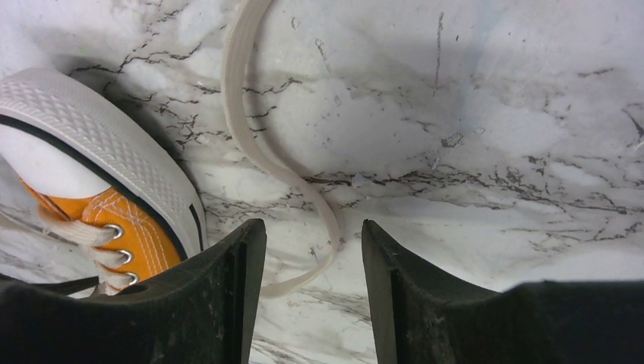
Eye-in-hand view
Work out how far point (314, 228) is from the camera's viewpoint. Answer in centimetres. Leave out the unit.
18.0
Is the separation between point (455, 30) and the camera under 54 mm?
no
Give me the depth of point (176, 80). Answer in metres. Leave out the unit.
0.143
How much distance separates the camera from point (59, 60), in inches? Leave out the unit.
6.1
